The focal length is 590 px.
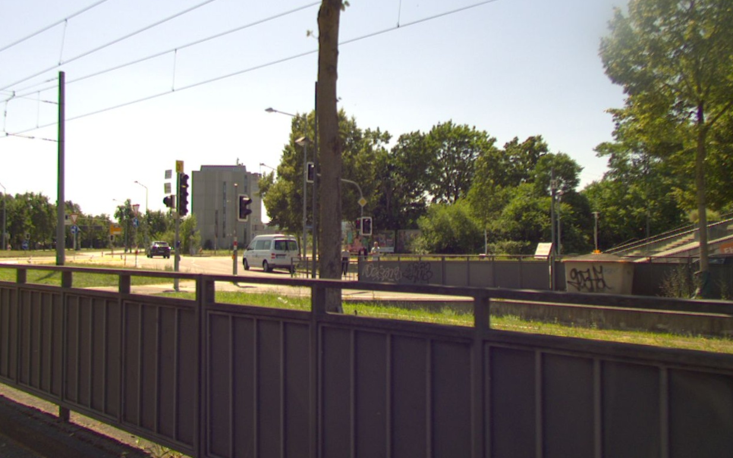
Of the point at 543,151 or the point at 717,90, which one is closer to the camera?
the point at 717,90

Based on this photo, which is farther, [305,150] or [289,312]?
[305,150]

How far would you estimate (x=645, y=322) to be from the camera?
1040 cm

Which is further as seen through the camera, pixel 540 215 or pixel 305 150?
pixel 540 215

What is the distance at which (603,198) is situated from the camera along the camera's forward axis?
67940 millimetres

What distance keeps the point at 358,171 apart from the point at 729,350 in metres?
34.2

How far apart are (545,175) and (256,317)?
198 ft

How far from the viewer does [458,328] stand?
10181 millimetres

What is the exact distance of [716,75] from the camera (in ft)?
39.0

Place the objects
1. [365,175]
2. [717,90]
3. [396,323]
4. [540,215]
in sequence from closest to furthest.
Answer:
[396,323] → [717,90] → [365,175] → [540,215]

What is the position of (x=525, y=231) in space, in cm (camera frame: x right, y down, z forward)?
(1741, 27, 6772)

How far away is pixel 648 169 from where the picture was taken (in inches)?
2606

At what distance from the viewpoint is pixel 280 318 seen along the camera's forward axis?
10.9 metres

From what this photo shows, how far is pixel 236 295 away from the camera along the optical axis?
52.3ft

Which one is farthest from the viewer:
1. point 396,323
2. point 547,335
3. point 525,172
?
point 525,172

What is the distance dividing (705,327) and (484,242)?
190 feet

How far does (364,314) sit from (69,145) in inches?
738

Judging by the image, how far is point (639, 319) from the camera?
34.3 ft

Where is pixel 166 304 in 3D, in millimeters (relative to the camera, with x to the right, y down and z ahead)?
(-4507, 1664, 13027)

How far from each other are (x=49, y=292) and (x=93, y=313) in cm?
657

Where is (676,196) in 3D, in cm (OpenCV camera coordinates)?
(2931, -301, 5939)

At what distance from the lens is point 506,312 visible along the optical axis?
1181cm

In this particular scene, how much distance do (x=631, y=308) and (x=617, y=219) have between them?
2613 inches
